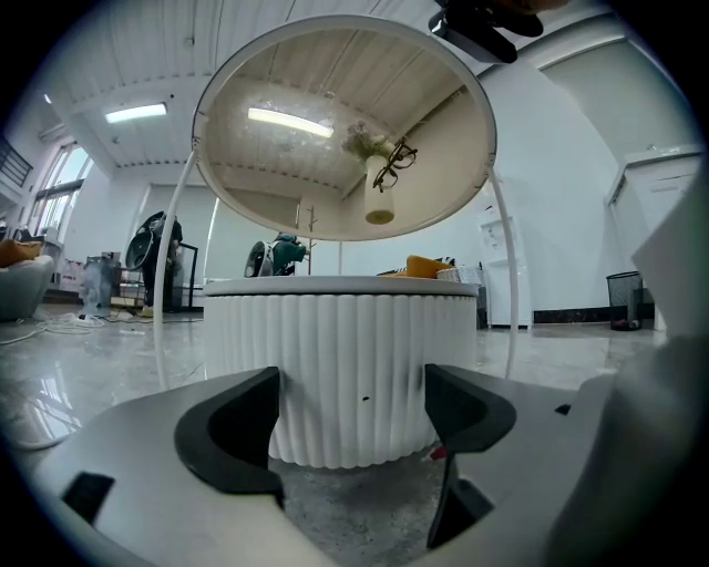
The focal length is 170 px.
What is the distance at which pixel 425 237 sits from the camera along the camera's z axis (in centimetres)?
184.5

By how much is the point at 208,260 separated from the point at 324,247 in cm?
229.9

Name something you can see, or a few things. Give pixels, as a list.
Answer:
- ribbed drawer [349, 371]

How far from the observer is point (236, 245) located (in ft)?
9.187

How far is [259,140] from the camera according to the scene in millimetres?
187

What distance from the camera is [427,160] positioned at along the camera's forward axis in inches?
9.40

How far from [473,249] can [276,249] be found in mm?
1876

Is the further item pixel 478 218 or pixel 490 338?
pixel 478 218

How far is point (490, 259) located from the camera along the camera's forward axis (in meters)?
0.993

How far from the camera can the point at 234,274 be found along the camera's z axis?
2.764m

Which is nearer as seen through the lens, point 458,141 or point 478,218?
point 458,141

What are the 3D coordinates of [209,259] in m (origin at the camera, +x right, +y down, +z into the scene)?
(-2.712, -0.471, 2.535)

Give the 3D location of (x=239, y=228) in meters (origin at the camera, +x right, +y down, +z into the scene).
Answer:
(-2.277, -1.111, 2.835)

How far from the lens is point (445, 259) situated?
5.155ft

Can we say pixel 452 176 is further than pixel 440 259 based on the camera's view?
No

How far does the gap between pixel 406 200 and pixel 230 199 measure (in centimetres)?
40.4

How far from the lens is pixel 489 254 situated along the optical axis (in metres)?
1.000

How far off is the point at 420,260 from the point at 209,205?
3876mm
